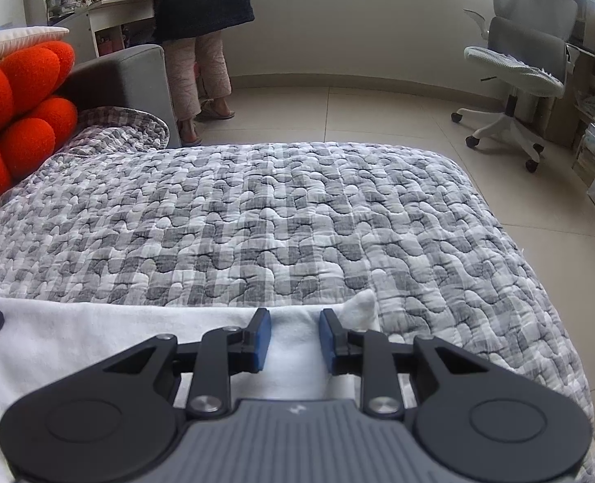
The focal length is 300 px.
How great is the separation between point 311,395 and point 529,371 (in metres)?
0.14

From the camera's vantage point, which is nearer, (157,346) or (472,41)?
(157,346)

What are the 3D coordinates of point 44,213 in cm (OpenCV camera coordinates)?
(-29.7, -3.4, 26.4)

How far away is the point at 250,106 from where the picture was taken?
64.31 inches

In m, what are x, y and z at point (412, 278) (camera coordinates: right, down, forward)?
(0.080, 0.025, 0.201)

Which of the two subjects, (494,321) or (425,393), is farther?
(494,321)

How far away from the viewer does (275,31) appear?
161.4 cm

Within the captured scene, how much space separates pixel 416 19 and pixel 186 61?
56.22 inches

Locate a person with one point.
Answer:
[199,34]

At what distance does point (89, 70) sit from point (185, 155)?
1.339ft

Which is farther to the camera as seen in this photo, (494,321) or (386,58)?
(386,58)

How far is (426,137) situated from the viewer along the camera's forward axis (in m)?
1.31

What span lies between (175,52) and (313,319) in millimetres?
1311

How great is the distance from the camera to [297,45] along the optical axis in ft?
5.50

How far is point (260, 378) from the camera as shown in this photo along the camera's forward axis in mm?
131

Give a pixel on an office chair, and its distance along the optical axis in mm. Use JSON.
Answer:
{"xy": [518, 54], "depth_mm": 1024}

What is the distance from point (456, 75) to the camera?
1632 millimetres

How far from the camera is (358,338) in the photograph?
9.5cm

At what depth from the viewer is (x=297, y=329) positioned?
14.5cm
